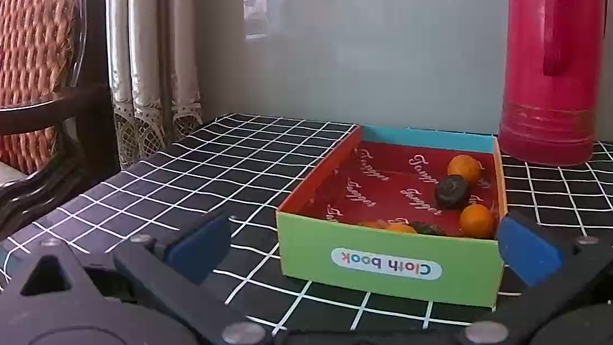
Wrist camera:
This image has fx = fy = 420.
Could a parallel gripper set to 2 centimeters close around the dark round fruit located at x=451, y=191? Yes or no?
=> No.
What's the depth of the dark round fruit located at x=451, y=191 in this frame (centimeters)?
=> It's about 42 centimeters away.
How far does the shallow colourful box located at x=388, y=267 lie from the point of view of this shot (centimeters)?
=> 28 centimeters from the camera.
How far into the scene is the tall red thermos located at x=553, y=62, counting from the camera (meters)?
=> Somewhere near 0.49 meters.
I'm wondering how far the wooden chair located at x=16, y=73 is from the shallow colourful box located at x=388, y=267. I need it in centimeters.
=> Best guess: 105 centimeters.
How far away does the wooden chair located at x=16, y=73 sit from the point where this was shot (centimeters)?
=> Somewhere near 77 centimeters.
